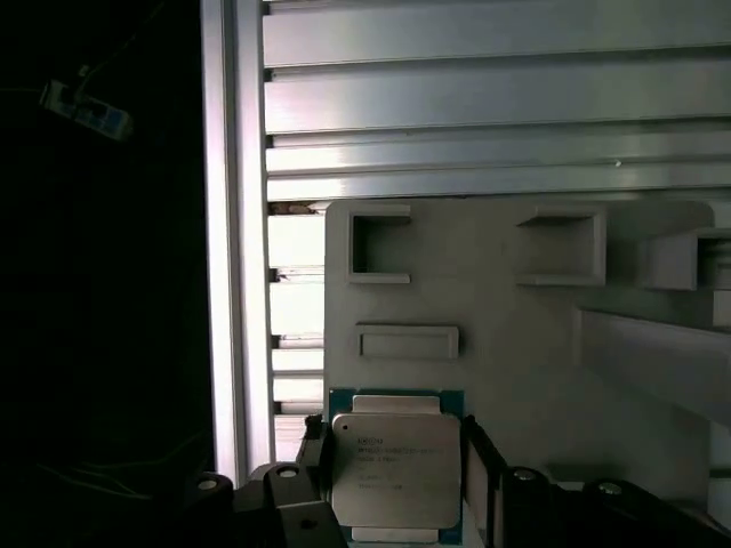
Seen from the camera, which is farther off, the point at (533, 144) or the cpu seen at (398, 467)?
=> The point at (533, 144) is further.
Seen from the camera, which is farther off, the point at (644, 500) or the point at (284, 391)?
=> The point at (284, 391) is further.
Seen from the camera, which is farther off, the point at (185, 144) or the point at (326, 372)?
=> The point at (185, 144) is further.
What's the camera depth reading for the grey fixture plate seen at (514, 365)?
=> About 25.5cm.
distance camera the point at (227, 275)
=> It's roughly 27.1cm from the lens.
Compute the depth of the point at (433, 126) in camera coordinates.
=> It's 26.3cm away.
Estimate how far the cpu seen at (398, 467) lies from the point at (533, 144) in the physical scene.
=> Roughly 19.9cm in a straight line.
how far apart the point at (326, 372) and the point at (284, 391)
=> Roughly 3.0cm.
